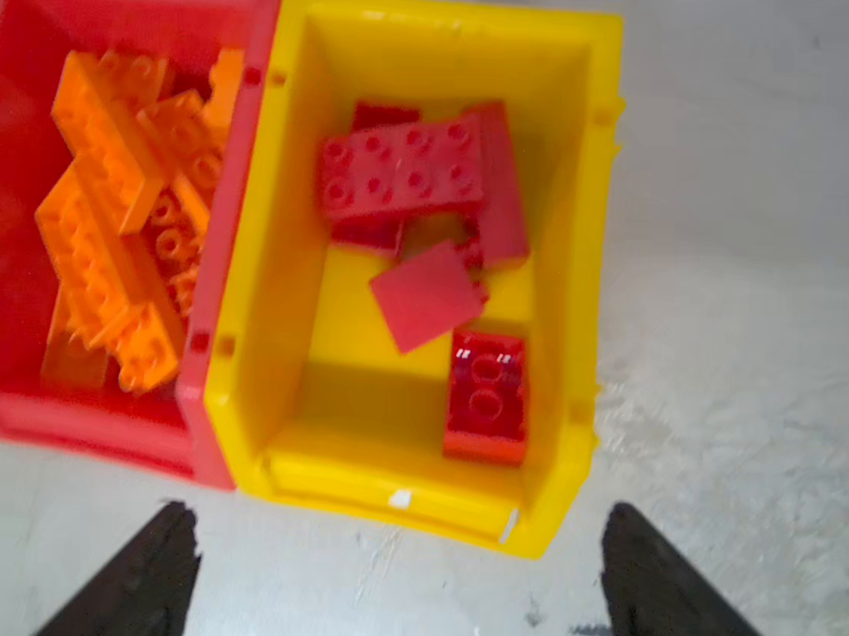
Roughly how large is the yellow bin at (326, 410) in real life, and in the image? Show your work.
Actual size ≈ 17.9 cm
Edges: (389, 522), (441, 1)
Size in pixels = √((441 - 389)² + (522 - 1)²) = 524 px
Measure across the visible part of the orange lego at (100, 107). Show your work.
Actual size ≈ 6.7 cm
Edges: (71, 52), (153, 205)
Size in pixels = √((153 - 71)² + (205 - 52)²) = 174 px
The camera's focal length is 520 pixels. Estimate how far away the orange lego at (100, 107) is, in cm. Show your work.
Depth = focal length · actual size / size in pixels = 520 · 6.7 / 174 = 20.0 cm
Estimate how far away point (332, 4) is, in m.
0.183
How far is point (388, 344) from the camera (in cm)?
23.7
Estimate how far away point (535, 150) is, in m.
0.237
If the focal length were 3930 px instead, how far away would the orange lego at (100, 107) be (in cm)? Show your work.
Depth = focal length · actual size / size in pixels = 3930 · 6.7 / 174 = 151.3 cm
